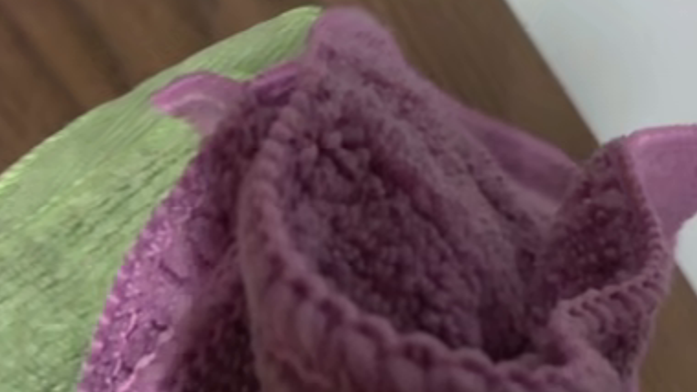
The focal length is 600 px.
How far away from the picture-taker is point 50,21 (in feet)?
0.54

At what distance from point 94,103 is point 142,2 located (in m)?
0.03

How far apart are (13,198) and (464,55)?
14.9 centimetres

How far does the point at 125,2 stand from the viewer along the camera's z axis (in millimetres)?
174

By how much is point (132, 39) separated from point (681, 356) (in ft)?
0.77

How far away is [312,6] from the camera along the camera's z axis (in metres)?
0.20

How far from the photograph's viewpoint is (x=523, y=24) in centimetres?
24.0

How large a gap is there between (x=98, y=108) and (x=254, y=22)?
0.172 ft

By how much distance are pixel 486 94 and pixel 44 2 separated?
0.454ft

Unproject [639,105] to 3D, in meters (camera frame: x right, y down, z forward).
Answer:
(0.117, -0.037, 0.229)

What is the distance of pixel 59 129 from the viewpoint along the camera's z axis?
0.16 m

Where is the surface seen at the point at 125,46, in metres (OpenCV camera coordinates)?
(-0.057, -0.039, 0.171)

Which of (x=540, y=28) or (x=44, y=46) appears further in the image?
(x=540, y=28)

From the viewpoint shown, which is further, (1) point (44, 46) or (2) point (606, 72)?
(2) point (606, 72)

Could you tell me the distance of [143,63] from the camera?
0.17m

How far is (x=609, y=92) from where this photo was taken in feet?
0.77

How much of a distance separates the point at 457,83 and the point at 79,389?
5.96 inches

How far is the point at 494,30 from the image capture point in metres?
0.23

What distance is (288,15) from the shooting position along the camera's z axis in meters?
0.18

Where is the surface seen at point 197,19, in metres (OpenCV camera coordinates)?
(-0.041, -0.049, 0.181)

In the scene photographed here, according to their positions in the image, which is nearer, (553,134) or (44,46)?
(44,46)
